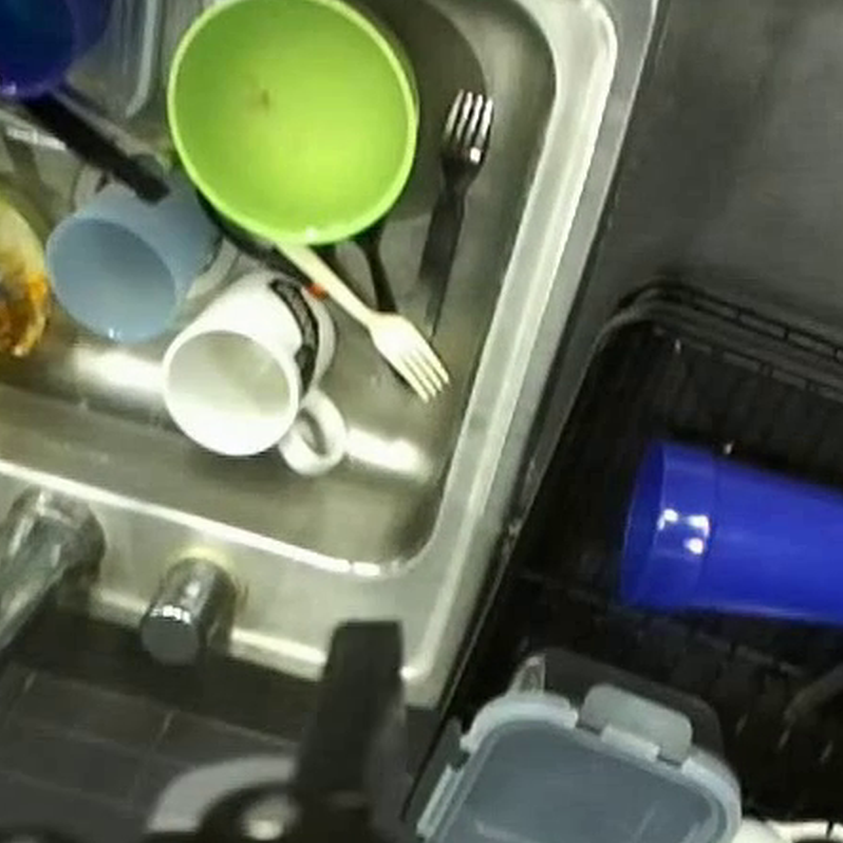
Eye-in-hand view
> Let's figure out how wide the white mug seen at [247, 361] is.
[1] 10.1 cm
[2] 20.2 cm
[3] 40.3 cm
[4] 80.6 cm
1
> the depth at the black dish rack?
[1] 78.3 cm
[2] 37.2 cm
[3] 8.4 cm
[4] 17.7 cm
1
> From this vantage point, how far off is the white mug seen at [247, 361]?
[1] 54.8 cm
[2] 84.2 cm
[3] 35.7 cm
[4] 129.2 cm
2
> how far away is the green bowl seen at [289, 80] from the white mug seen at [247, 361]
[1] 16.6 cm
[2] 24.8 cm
1
